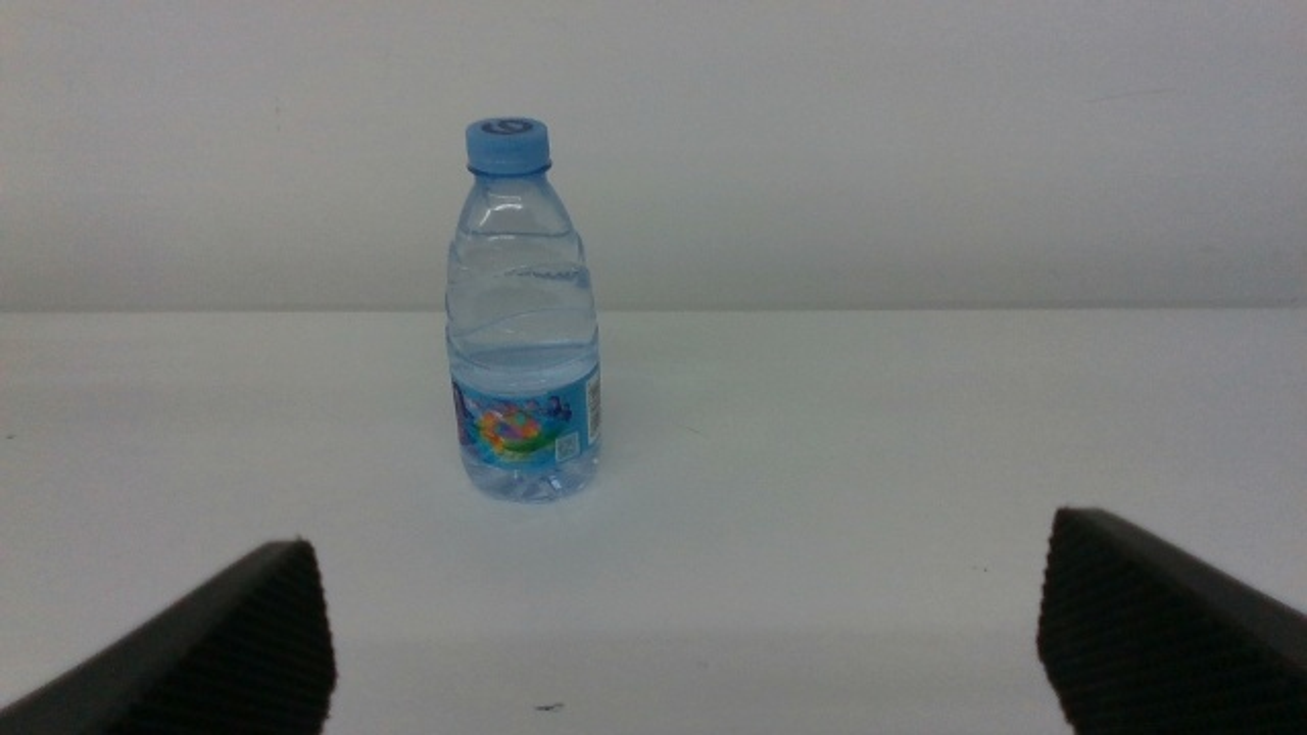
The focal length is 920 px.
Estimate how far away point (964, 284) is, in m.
0.645
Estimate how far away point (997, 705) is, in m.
0.332
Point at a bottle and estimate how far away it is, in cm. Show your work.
Pixel: (519, 299)
Edges: (512, 118), (528, 502)
Size in the image = √((528 − 512)² + (502 − 118)²) = 384 px
True size ≈ 16.0 cm
Depth = focal length × true size ÷ size in the image = 920 × 16.0 ÷ 384 = 38.3 cm
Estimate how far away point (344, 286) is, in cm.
64.0
